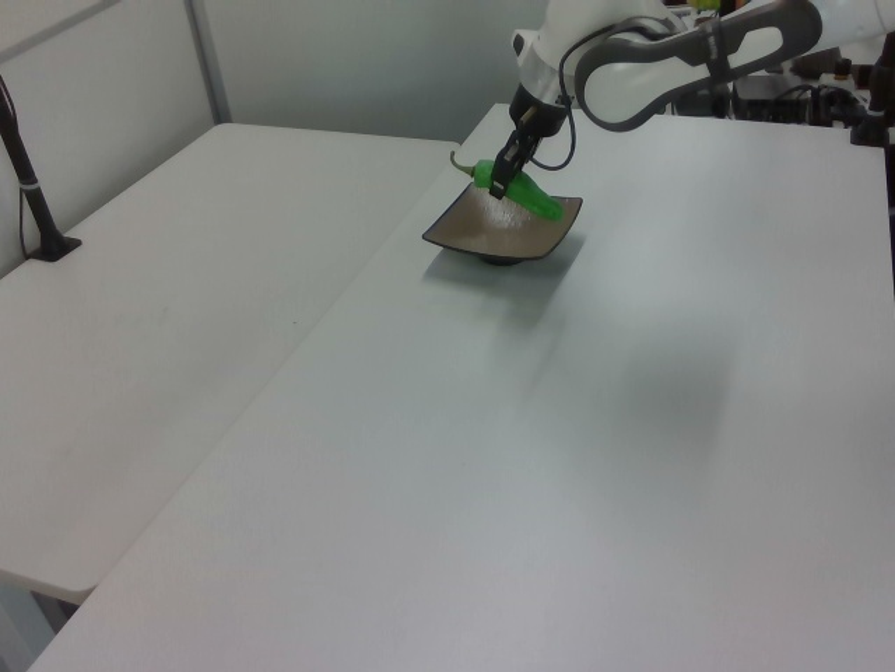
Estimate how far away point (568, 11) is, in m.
0.995
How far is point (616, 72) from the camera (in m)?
0.926
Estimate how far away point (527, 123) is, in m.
1.117
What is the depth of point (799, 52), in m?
0.863
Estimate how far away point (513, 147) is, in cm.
113.7
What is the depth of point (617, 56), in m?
0.925
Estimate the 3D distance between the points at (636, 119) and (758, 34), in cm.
15.2
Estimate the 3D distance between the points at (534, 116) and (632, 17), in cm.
17.7
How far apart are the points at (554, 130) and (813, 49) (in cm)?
34.8
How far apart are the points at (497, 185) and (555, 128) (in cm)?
12.6
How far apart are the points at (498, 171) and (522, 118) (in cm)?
8.7
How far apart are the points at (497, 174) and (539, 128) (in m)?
0.092
